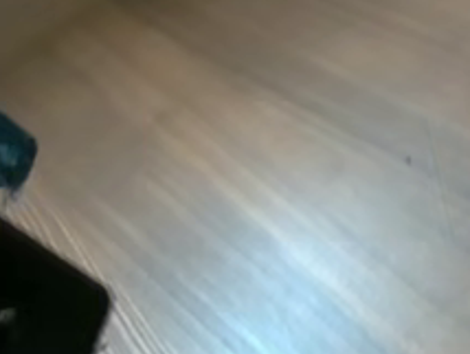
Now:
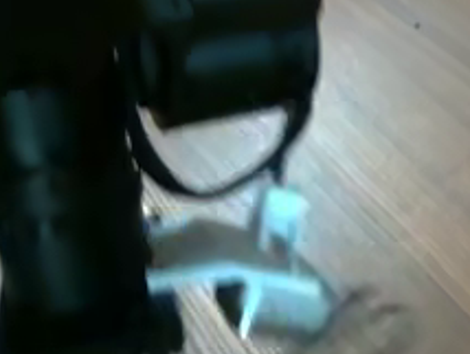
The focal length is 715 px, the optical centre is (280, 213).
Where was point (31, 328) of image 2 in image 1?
moved
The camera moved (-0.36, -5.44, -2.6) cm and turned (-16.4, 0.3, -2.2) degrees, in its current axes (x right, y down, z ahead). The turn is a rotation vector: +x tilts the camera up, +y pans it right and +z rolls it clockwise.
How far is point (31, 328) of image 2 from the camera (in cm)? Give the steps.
Same point in image 1: it moved, so can't triangulate
Depth ~ 25.2 cm
